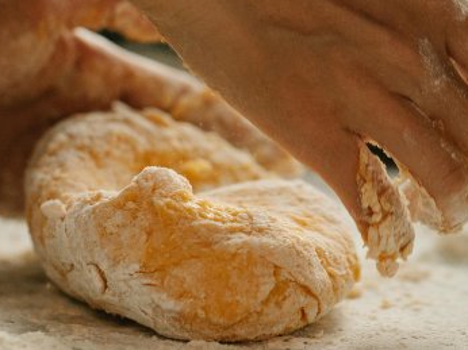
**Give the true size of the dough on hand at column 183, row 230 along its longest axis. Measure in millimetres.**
About 140 millimeters, I think.

